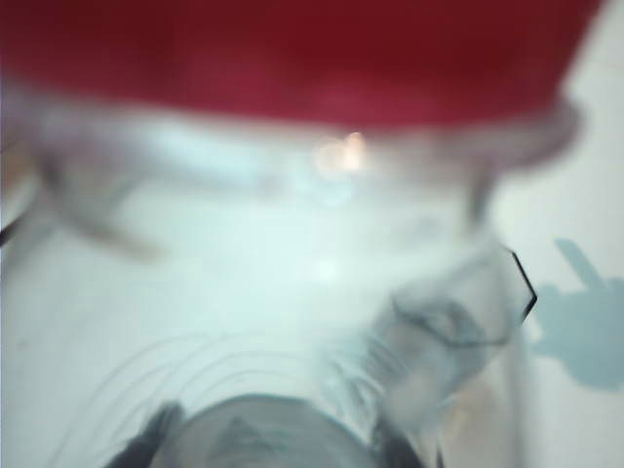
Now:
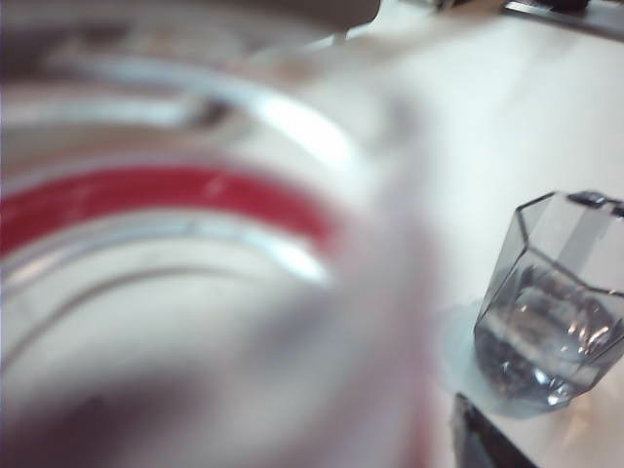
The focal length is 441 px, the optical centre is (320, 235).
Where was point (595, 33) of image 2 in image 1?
out of view
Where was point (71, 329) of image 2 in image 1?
out of view
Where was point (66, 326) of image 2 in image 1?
out of view
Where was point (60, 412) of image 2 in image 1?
out of view
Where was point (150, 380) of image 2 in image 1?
out of view
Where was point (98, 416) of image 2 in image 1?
out of view
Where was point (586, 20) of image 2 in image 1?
out of view
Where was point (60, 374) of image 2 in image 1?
out of view
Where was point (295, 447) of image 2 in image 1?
out of view
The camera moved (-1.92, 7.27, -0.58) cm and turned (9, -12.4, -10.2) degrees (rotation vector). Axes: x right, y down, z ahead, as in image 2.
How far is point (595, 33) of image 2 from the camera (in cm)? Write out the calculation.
Match in image 1: out of view, so can't triangulate
Estimated depth ≈ 93.7 cm
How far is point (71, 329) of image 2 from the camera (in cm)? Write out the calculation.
Match in image 1: out of view, so can't triangulate
Estimated depth ≈ 28.3 cm
